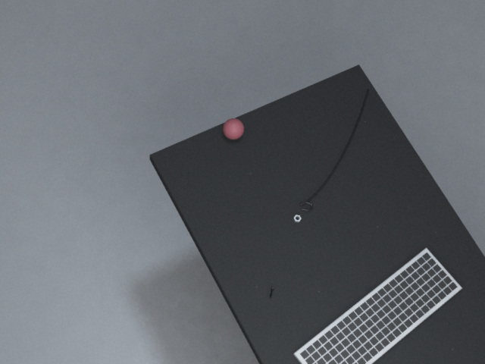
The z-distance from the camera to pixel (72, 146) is 3.09 m.
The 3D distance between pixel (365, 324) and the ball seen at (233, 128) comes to 0.58 m.
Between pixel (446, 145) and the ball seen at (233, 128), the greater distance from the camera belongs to pixel (446, 145).
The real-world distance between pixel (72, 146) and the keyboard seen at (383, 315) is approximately 1.44 m.
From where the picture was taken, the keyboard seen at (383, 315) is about 2.08 m away.
